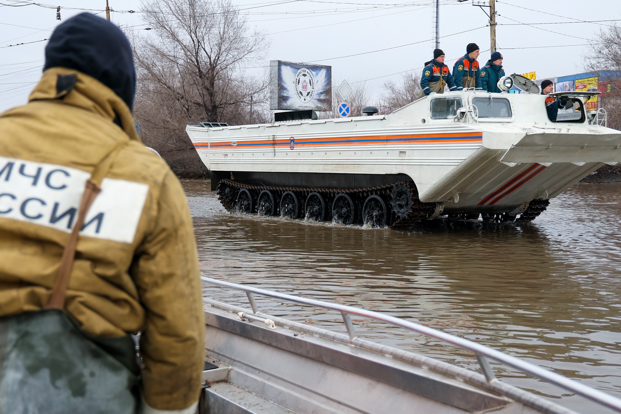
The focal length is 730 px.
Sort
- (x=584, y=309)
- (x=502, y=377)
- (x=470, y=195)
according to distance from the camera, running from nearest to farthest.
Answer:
1. (x=502, y=377)
2. (x=584, y=309)
3. (x=470, y=195)

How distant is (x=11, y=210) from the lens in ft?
5.47

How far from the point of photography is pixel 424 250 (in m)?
11.6

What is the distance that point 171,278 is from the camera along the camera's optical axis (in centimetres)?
173

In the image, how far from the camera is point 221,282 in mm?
4354

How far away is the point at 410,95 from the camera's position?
74531 millimetres

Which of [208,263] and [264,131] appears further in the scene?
[264,131]

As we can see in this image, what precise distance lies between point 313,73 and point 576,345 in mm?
18695

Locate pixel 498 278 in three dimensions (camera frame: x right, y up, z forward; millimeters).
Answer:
(2249, -862, 8854)

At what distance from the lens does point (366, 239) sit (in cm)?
1312

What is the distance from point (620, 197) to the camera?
2251 cm

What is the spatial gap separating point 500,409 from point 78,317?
1.88 m

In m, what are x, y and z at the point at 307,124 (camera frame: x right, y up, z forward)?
(-0.07, 1.88, 16.86)

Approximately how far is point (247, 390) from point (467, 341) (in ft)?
5.24

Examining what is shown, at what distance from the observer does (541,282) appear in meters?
8.57

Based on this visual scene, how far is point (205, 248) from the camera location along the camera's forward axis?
12.2 m

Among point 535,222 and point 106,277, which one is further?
point 535,222

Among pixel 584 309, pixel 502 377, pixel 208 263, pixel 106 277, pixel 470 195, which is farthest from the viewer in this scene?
pixel 470 195

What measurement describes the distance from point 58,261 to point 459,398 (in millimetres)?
1970

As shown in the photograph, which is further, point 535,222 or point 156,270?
point 535,222

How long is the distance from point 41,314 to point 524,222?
15.3 m

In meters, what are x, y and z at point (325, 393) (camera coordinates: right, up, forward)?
(0.08, -0.95, 3.72)

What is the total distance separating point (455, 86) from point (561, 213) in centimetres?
545
